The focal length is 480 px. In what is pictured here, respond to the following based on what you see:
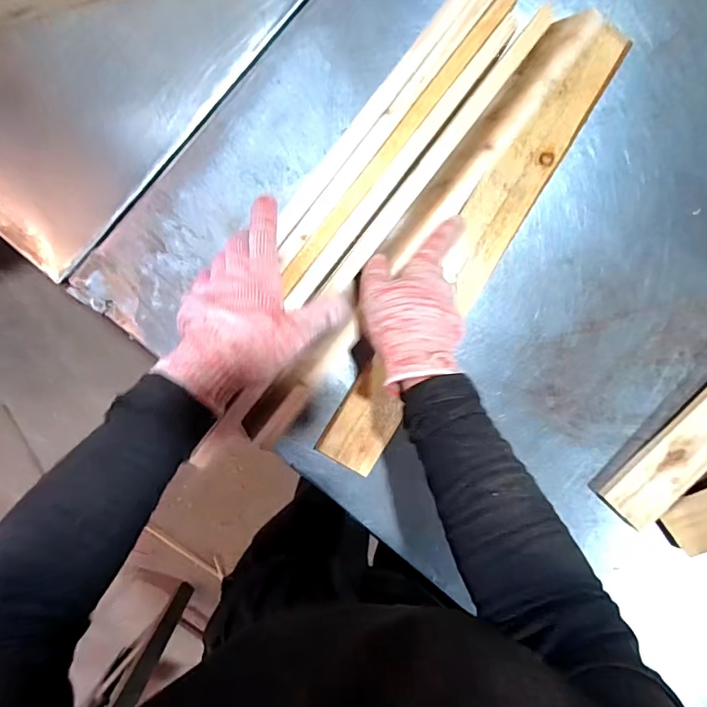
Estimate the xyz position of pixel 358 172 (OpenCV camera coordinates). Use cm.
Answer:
(0.4, -15.7, 41.5)

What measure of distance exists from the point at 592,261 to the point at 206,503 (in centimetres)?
106.6

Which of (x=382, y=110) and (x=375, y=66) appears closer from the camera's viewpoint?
(x=382, y=110)

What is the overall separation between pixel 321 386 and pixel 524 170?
0.956 ft

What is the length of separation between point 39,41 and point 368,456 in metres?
0.50

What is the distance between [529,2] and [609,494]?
1.641 feet

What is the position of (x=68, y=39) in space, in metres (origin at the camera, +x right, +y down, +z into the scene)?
(-0.269, -0.296, 0.452)

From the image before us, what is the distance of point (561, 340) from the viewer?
0.50 meters

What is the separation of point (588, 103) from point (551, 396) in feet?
0.95

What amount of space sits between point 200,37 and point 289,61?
89 mm

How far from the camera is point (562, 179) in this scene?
1.583ft

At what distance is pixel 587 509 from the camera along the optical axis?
509 millimetres

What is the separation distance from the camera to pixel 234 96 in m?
0.46

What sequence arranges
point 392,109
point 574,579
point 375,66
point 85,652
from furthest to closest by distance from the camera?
point 85,652 → point 375,66 → point 392,109 → point 574,579

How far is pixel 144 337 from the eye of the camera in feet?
1.59

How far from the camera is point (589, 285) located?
495 mm

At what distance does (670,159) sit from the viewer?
0.49 meters

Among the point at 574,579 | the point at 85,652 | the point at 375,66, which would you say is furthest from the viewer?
the point at 85,652

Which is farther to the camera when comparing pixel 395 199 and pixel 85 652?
pixel 85 652

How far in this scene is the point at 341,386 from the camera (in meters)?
0.49

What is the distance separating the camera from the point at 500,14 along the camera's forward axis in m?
0.41

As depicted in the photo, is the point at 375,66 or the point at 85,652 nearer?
the point at 375,66

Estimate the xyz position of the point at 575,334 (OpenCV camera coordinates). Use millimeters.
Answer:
(231, -19, 496)
